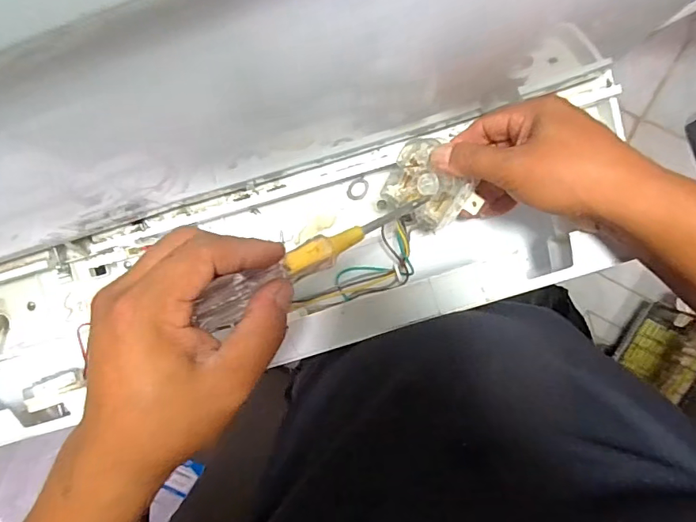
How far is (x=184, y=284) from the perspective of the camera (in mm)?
198

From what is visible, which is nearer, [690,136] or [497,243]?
[497,243]

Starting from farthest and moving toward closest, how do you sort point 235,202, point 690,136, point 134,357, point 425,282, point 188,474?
1. point 690,136
2. point 188,474
3. point 235,202
4. point 425,282
5. point 134,357

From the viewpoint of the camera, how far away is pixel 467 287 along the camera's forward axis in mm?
354

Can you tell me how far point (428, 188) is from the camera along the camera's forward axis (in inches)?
14.75

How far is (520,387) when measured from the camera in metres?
0.296

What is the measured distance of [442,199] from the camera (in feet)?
1.229

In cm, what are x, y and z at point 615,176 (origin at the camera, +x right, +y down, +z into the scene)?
(15.6, -5.0, 28.5)

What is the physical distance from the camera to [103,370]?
0.194m

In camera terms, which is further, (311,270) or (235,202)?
(235,202)

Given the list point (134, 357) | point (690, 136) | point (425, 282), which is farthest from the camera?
point (690, 136)

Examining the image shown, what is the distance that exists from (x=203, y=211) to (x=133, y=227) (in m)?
0.076

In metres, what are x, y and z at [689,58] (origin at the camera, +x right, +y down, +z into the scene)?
(0.777, -0.466, 1.126)

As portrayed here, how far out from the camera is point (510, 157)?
312 millimetres

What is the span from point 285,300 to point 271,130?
0.280 m

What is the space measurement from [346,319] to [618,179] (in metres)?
0.200

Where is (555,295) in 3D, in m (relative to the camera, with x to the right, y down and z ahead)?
(0.252, 0.042, 0.585)

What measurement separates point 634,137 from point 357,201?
1028mm

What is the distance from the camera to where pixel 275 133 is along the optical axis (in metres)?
0.470

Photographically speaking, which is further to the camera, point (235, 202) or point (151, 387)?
point (235, 202)

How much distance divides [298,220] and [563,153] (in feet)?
0.861

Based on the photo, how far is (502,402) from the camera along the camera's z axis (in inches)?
11.68

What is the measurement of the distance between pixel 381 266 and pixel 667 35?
106.3 cm
